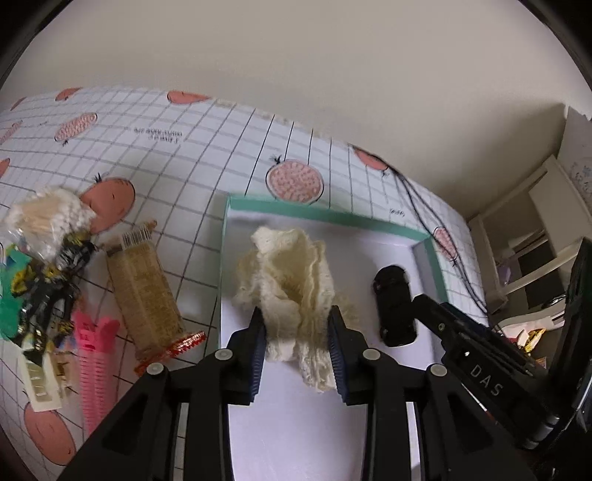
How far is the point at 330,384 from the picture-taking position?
111 mm

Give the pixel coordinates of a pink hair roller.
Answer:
(94, 355)

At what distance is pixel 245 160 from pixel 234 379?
18.9 centimetres

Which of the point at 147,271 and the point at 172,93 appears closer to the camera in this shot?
the point at 147,271

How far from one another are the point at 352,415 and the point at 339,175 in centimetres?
23.3

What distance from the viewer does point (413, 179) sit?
13.59 inches

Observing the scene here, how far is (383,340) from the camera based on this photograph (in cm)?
16.5

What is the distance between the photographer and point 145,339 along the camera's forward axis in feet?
0.315

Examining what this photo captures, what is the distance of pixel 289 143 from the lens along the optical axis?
0.768 ft

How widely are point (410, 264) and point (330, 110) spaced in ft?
0.714

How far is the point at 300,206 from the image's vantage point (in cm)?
16.7

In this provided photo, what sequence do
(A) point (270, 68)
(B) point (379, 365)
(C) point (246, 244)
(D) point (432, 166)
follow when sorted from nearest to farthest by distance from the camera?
(B) point (379, 365), (C) point (246, 244), (A) point (270, 68), (D) point (432, 166)

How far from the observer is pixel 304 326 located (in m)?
0.115

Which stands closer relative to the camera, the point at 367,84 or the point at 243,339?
the point at 243,339

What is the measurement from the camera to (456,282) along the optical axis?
0.819 feet

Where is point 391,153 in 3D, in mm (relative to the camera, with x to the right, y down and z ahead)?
(152, -158, 309)

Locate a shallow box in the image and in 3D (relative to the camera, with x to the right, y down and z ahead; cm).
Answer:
[326, 217], at (2.5, -3.0, 18.1)

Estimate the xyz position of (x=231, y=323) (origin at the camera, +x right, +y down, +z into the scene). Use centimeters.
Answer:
(-4.2, 4.6, 14.3)

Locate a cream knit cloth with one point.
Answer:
(293, 281)

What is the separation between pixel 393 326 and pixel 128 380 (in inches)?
7.52
